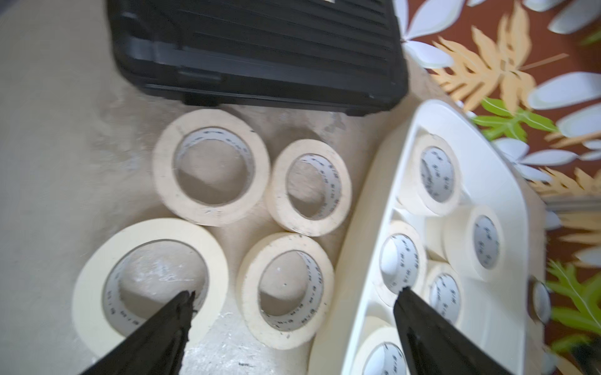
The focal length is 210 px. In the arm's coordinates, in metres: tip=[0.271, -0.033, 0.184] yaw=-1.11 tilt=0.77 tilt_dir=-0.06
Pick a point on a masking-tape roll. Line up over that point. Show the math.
Masking-tape roll: at (285, 331)
Where the gripper would land: (234, 255)
Offset right in the picture ≈ 0.051 m
Offset up in the picture ≈ -0.073 m
Picture right, in the arm's axes = (cos(yaw), sin(yaw)) = (cos(-1.11), sin(-1.11)) = (0.445, -0.896)
Picture up, in the arm's axes = (-sin(yaw), cos(yaw)) = (0.896, 0.445)
Move = offset right * picture right + offset up * picture up = 0.051 * (0.445, -0.896) + (-0.073) * (0.896, 0.445) = (-0.043, -0.078) m
New position = tip + move = (0.271, -0.033) + (-0.043, -0.078) = (0.228, -0.111) m
Length of the move = sqrt((-0.043)^2 + (-0.078)^2) = 0.089 m
Lined up to begin with (within 0.02 m)? 0.089 >= 0.02, so no
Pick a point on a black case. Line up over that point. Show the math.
Black case: at (295, 53)
Where the gripper would land: (234, 255)
Offset right in the picture ≈ 0.042 m
Offset up in the picture ≈ 0.209 m
Picture right, in the arm's axes = (cos(yaw), sin(yaw)) = (cos(-1.11), sin(-1.11)) = (0.445, -0.896)
Picture up, in the arm's axes = (-sin(yaw), cos(yaw)) = (0.896, 0.445)
Move = offset right * picture right + offset up * picture up = 0.042 * (0.445, -0.896) + 0.209 * (0.896, 0.445) = (0.206, 0.055) m
New position = tip + move = (0.271, -0.033) + (0.206, 0.055) = (0.477, 0.022) m
Length of the move = sqrt(0.206^2 + 0.055^2) = 0.213 m
Lined up to begin with (within 0.02 m)? 0.213 >= 0.02, so no
